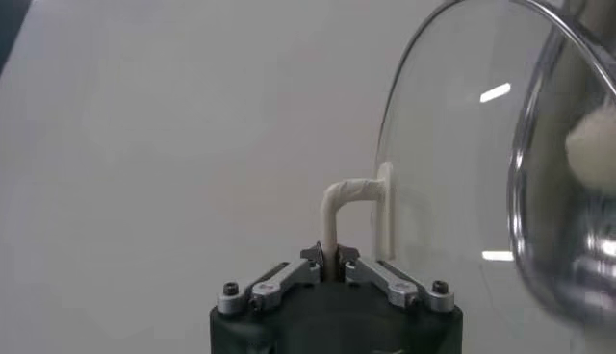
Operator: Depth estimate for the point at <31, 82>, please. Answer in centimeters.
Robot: approximately 71.2 cm
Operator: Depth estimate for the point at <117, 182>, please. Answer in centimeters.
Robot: approximately 63.8 cm
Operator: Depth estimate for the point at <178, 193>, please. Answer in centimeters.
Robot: approximately 61.6 cm
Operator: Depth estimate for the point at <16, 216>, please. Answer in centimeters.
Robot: approximately 65.0 cm
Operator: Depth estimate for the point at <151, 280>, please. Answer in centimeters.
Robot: approximately 58.8 cm
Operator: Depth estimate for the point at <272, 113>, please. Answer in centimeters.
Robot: approximately 62.8 cm
